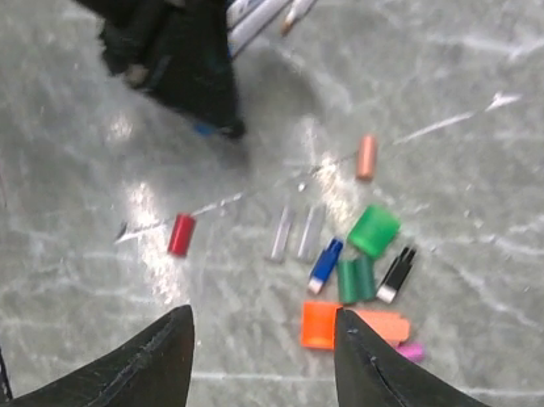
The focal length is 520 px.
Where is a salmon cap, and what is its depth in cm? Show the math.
Location: (365, 156)
Edge pixels: (364, 180), (368, 134)
Apparent size = sqrt((368 - 364)^2 + (180 - 134)^2) = 46 px
Real size: about 3.4 cm
Depth = focal length * real size / apparent size = 520 * 3.4 / 46 = 38.4 cm
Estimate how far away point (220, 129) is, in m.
0.333
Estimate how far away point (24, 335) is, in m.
0.388
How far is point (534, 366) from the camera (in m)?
0.353
